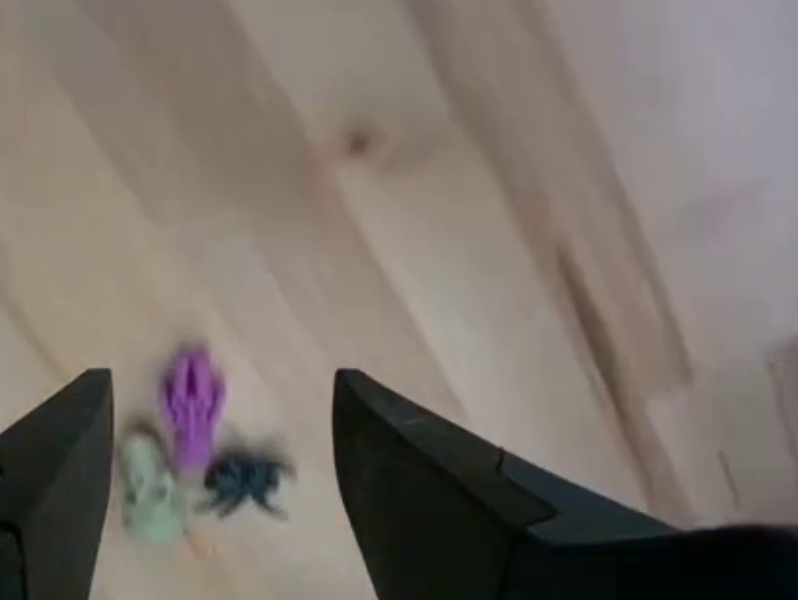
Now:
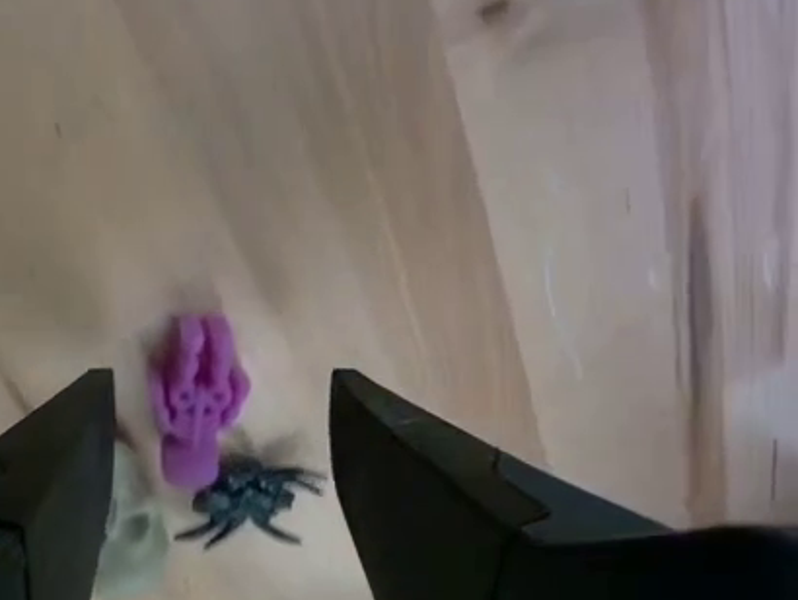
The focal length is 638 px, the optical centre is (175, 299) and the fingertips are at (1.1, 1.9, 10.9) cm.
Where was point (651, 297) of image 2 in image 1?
[547, 328]
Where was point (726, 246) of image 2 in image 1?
[603, 292]
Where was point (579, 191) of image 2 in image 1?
[459, 256]
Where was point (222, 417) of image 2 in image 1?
[210, 417]
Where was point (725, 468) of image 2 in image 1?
[673, 474]
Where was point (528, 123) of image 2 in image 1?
[404, 211]
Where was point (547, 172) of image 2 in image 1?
[430, 244]
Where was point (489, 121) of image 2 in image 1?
[374, 211]
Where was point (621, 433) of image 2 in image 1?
[558, 440]
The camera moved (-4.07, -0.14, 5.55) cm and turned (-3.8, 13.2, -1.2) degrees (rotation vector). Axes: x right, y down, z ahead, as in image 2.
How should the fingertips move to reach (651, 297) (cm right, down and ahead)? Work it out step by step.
In image 1: (547, 328)
Lens distortion: small
With the camera's turn undone = (547, 328) rotated by (3.8, -13.2, 1.2) degrees = (370, 290)
Parallax in x = 370 - 651 = -281 px
Pixels from centre = 370 - 175 = 195 px
Depth = (focal length * move right - pixels from centre * move ahead) / parallax = (638 * (-4.07) - 195 * 5.55) / (-281) = (-2596.66 - 1082.25) / (-281) = -3678.91 / (-281) = 13.1 cm
Right of the camera = (x - centre x) * depth / focal length = (651 - 175) * 13.1 / 638 = 9.8 cm
Down from the camera = (y - centre y) * depth / focal length = (297 - 299) * 13.1 / 638 = 0.0 cm
From the fingertips = (right, down, depth) - fingertips = (9.8, 0.0, 13.1) - (1.1, 1.9, 10.9) = (8.7, -1.9, 2.2) cm
Between the fingers? no
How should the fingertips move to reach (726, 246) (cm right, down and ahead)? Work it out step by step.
In image 1: (603, 292)
Lens distortion: small
With the camera's turn undone = (603, 292) rotated by (3.8, -13.2, 1.2) degrees = (417, 259)
Parallax in x = 417 - 726 = -309 px
Pixels from centre = 417 - 175 = 242 px
Depth = (focal length * move right - pixels from centre * move ahead) / parallax = (638 * (-4.07) - 242 * 5.55) / (-309) = (-2596.66 - 1343.1) / (-309) = -3939.76 / (-309) = 12.8 cm
Right of the camera ≈ 11.2 cm
Down from the camera ≈ -1.1 cm
From the fingertips = (right, down, depth) - fingertips = (11.2, -1.1, 12.8) - (1.1, 1.9, 10.9) = (10.1, -3.0, 1.9) cm
Between the fingers? no
